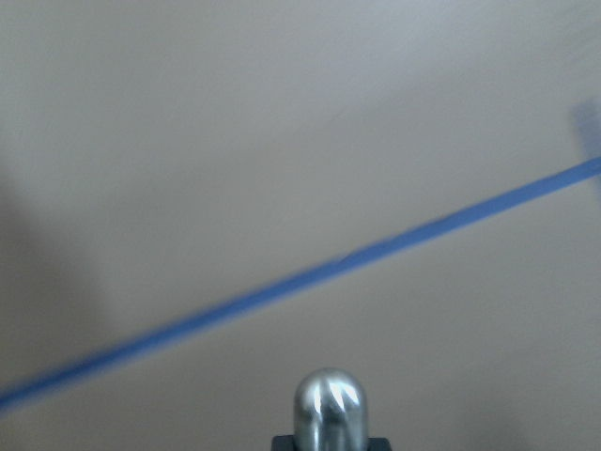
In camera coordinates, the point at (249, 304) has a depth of 242 millimetres.
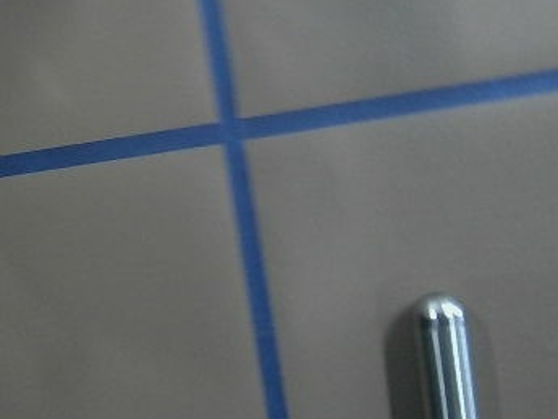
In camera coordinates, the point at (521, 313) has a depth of 345 millimetres.
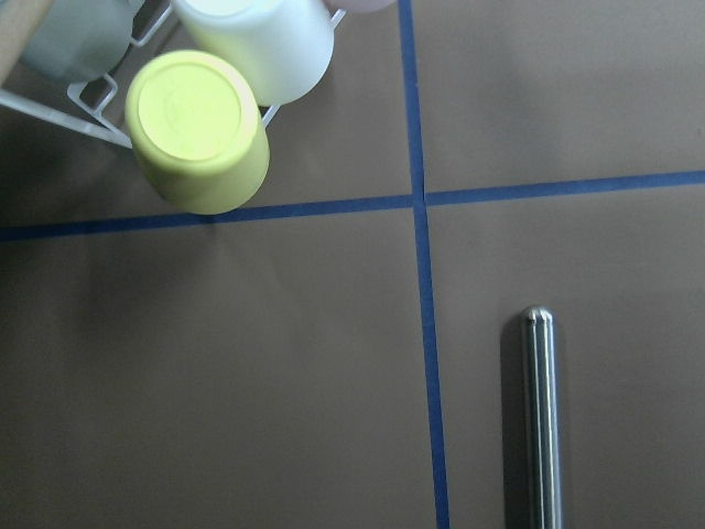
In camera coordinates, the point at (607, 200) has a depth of 373 millimetres.
